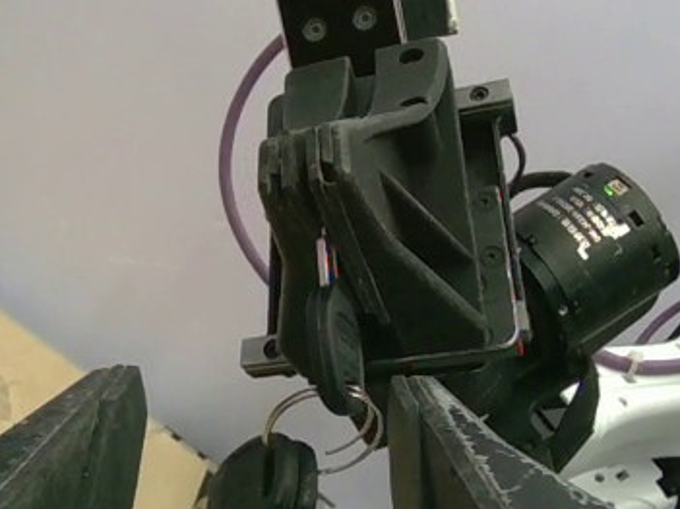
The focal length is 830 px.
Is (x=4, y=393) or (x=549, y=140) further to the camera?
(x=549, y=140)

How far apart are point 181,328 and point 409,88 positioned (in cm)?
56.4

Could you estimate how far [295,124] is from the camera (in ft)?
0.780

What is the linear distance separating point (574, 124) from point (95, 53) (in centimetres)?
39.8

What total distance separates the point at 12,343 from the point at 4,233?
0.365 ft

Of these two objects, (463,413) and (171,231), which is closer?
(463,413)

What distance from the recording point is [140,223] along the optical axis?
732mm

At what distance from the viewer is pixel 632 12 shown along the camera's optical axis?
0.649 metres

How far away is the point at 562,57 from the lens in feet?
2.177

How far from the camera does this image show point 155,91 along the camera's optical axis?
0.695 metres

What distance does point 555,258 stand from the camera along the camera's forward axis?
0.972 ft

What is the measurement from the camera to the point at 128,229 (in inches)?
28.93

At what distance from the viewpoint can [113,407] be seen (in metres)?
0.121

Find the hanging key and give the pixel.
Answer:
(260,500)

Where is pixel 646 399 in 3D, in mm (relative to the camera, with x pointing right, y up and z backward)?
(150, -72, -416)

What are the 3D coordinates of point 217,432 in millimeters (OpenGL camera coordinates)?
(-118, -170, -792)

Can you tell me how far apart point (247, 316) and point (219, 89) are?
0.667 feet

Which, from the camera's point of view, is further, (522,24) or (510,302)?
(522,24)
